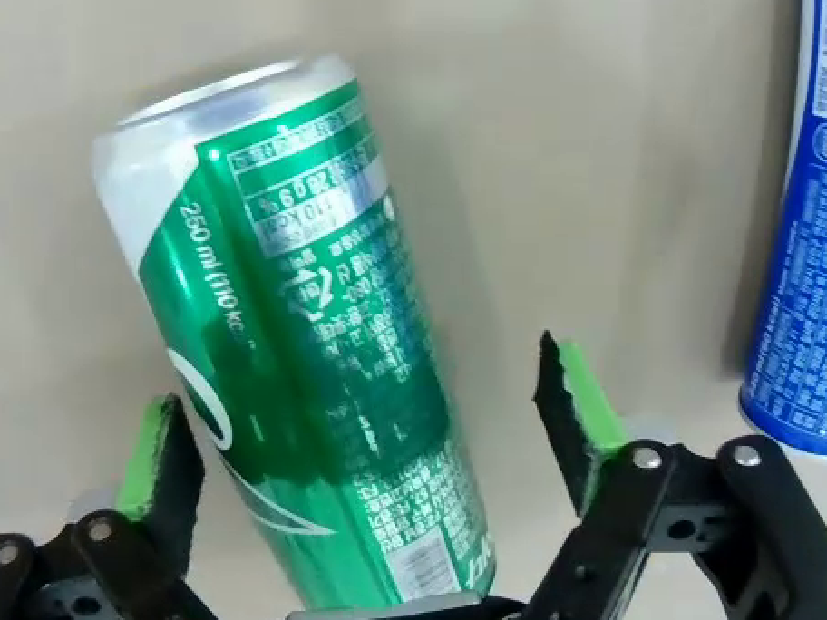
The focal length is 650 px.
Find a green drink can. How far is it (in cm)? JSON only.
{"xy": [245, 193], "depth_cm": 10.3}
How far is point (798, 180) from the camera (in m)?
0.140
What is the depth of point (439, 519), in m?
0.128
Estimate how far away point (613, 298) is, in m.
0.167
